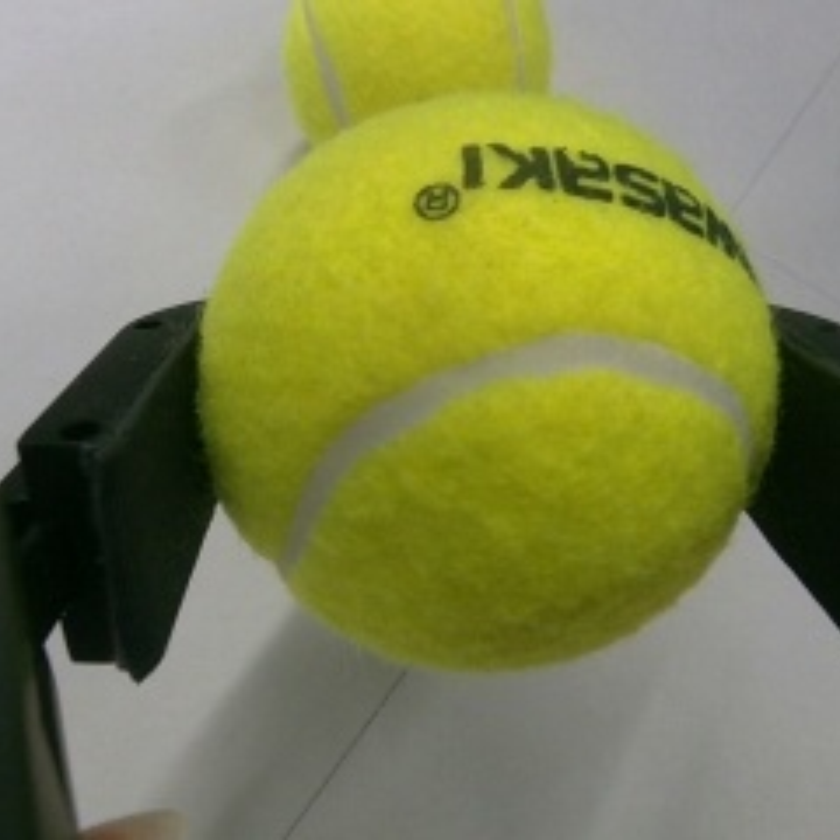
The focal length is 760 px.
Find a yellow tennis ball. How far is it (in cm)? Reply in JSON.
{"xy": [491, 348], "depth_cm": 7.0}
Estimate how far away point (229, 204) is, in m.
0.202
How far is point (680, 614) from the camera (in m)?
0.161
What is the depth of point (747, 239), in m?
0.227
